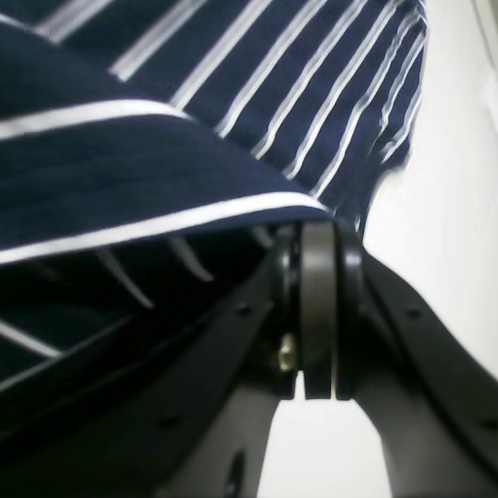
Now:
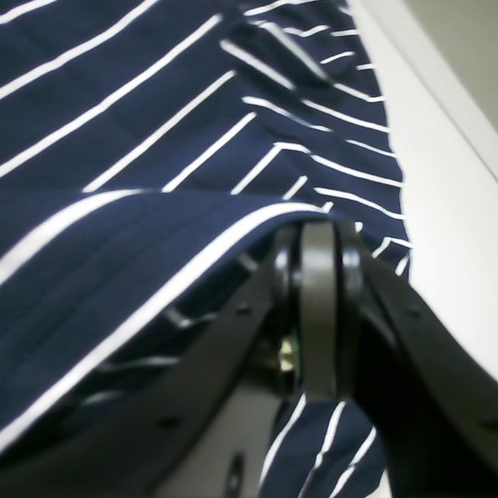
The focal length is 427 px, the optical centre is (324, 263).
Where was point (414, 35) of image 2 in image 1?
out of view
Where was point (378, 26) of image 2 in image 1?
out of view
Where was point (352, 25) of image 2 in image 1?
out of view
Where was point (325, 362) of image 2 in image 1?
on the gripper
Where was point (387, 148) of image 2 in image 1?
out of view
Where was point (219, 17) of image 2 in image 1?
out of view
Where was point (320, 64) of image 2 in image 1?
out of view
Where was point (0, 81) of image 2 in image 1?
out of view
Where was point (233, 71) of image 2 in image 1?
out of view
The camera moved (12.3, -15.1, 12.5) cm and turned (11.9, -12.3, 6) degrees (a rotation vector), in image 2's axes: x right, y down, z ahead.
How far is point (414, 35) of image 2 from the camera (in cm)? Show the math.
Same point in image 1: out of view, so can't triangulate
Depth ≈ 41.7 cm
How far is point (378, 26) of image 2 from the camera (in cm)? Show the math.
Same point in image 1: out of view, so can't triangulate
Depth ≈ 37.9 cm
